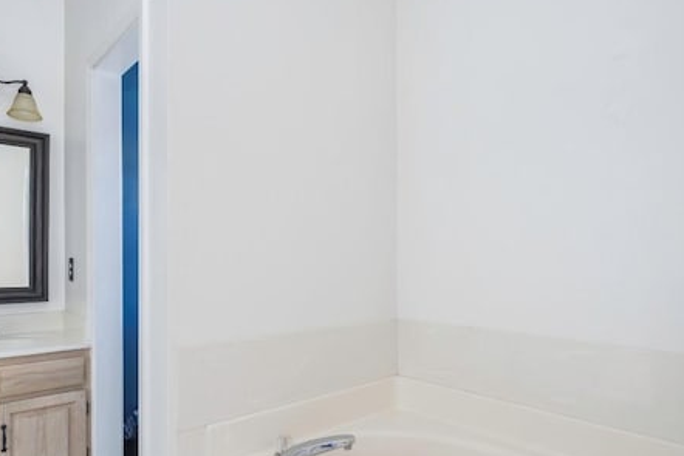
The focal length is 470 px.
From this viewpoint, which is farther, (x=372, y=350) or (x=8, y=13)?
(x=8, y=13)

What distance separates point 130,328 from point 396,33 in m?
2.00

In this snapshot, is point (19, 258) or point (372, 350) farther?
point (19, 258)

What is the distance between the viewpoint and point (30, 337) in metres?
2.35

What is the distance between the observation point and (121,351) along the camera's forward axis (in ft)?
7.26

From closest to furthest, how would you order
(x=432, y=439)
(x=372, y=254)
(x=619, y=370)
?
(x=619, y=370), (x=432, y=439), (x=372, y=254)

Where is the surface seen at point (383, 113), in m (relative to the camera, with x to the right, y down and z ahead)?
(0.18, -0.50, 2.08)

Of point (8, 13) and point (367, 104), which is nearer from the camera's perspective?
point (367, 104)

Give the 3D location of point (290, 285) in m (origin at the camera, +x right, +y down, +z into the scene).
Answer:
(-0.19, 0.21, 1.71)

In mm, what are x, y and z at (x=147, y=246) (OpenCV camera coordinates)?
(-623, 64, 1514)

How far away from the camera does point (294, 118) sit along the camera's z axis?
175 centimetres

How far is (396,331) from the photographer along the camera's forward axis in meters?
2.07

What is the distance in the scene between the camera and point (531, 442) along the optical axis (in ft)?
5.18

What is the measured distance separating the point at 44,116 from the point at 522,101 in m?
2.36

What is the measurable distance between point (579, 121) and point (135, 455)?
265 cm

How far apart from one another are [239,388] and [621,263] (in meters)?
1.30

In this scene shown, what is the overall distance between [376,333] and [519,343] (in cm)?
60

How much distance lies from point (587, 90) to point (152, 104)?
55.3 inches

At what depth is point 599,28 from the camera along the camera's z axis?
1528mm

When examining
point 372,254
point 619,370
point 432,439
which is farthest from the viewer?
point 372,254

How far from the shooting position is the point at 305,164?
1773mm

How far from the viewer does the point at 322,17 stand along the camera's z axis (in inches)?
73.9

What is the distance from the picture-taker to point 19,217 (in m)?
2.39
